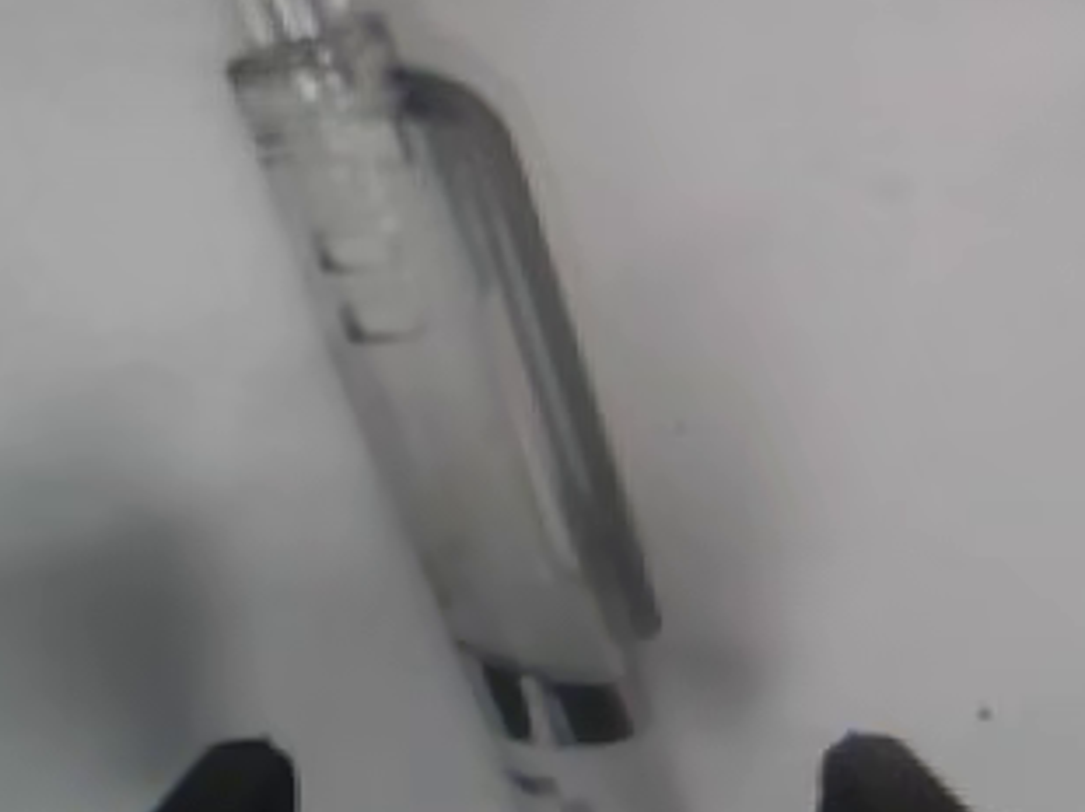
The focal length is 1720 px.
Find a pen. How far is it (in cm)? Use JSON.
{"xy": [393, 169], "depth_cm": 11.0}
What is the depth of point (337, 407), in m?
0.12
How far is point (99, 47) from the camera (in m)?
0.11
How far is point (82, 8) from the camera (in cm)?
11.0
